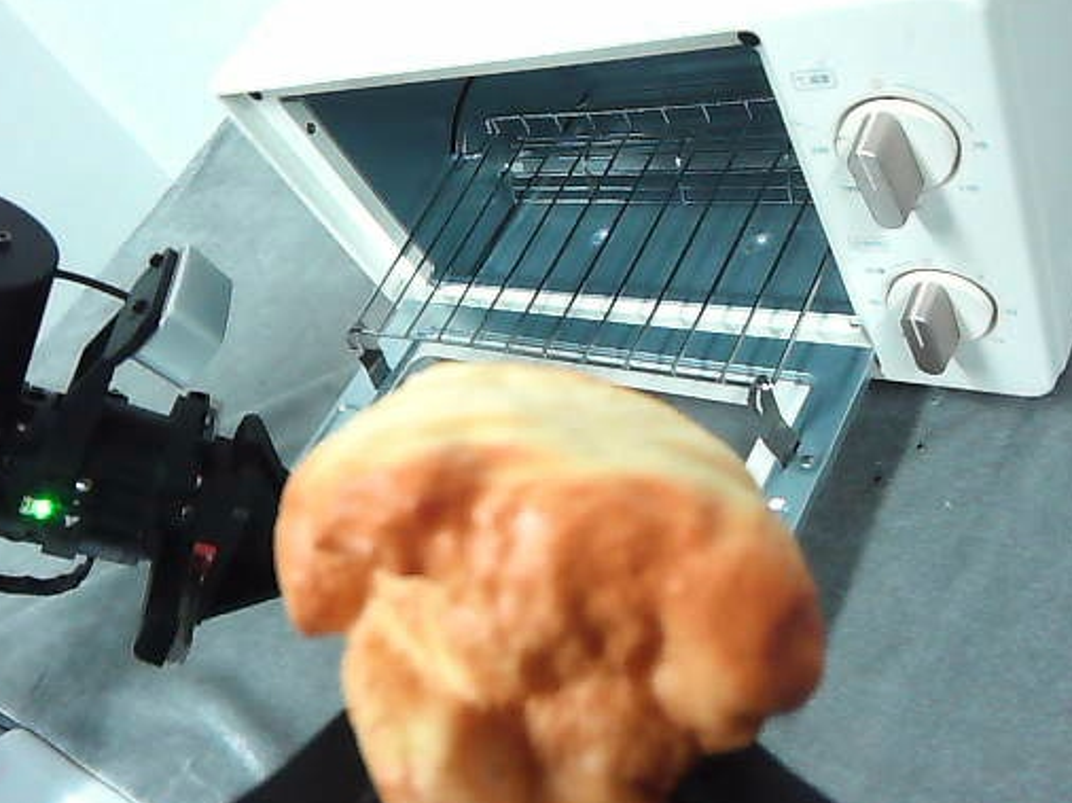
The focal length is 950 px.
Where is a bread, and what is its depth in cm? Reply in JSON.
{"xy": [566, 587], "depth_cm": 7.4}
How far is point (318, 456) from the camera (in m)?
0.086
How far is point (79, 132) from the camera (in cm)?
157.4
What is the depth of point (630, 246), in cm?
51.4
